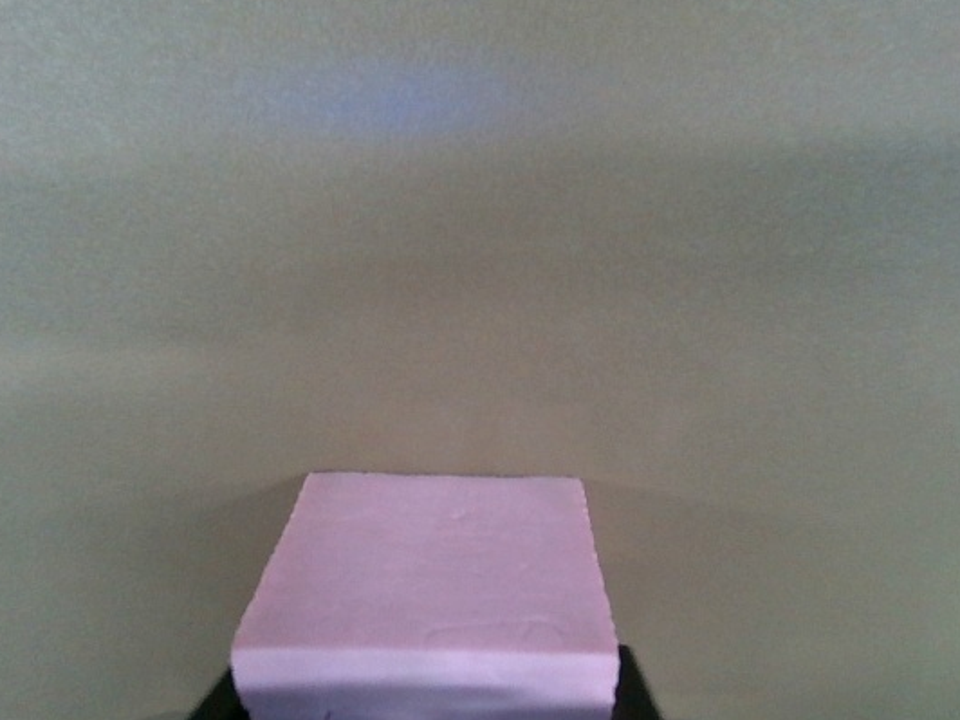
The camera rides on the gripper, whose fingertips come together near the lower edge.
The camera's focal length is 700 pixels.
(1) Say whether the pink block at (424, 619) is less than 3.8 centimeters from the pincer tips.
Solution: No
